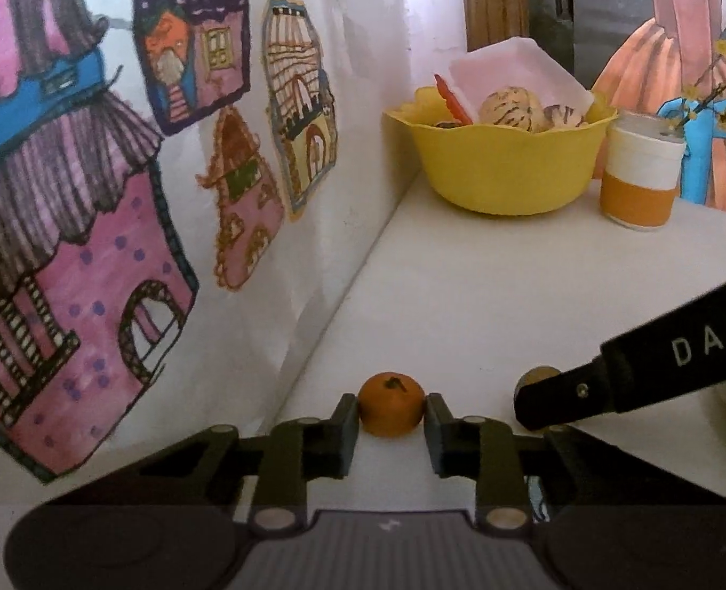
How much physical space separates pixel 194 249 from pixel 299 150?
0.082 m

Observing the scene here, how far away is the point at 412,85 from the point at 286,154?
0.322 metres

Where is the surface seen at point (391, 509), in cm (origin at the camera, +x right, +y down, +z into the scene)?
(1.0, 8.3, 13.7)

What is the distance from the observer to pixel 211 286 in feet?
0.379

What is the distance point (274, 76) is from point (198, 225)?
7.9cm

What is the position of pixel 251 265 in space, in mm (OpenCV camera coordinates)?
(-39, -10, 135)

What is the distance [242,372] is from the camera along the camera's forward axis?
0.435ft

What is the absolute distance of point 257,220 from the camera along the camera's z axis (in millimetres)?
137

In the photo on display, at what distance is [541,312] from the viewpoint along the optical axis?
0.226 m

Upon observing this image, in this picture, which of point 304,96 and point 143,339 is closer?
point 143,339

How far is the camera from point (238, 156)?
122 mm

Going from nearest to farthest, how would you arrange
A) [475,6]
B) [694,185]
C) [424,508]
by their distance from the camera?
[424,508], [475,6], [694,185]

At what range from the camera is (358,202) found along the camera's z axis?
272mm

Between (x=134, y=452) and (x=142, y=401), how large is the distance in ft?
0.047

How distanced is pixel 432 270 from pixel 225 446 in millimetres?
214

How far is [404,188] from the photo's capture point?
0.393 m

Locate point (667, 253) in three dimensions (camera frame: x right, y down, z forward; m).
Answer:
(0.261, -0.039, 0.267)

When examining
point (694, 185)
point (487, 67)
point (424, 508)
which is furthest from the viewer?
point (694, 185)

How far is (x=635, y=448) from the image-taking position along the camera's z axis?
0.452ft

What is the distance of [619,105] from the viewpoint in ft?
1.695

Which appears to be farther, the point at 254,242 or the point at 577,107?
the point at 577,107

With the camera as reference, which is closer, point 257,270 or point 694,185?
point 257,270

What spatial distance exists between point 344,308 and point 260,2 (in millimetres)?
182
